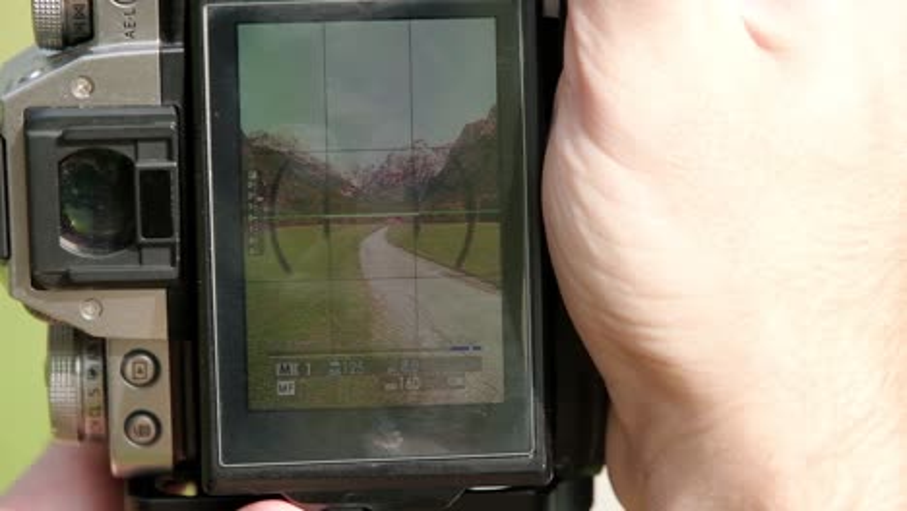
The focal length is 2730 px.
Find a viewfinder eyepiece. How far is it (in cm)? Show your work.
Pixel: (97, 202)
Edges: (97, 150), (97, 254)
Apparent span = 254 - 150 = 104 px
True span ≈ 1.7 cm
Depth = focal length · true span / apparent span = 2730 · 1.7 / 104 = 44.6 cm
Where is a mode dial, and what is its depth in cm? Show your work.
Pixel: (76, 384)
Edges: (66, 326), (82, 440)
Apparent span = √((82 - 66)² + (440 - 326)²) = 115 px
True span ≈ 1.9 cm
Depth = focal length · true span / apparent span = 2730 · 1.9 / 115 = 45.1 cm
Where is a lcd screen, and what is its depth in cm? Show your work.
Pixel: (371, 211)
Edges: (367, 22), (375, 405)
Apparent span = √((375 - 367)² + (405 - 22)²) = 383 px
True span ≈ 6.2 cm
Depth = focal length · true span / apparent span = 2730 · 6.2 / 383 = 44.2 cm
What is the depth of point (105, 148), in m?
0.439
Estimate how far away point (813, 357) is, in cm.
43.8
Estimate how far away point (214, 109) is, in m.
0.440
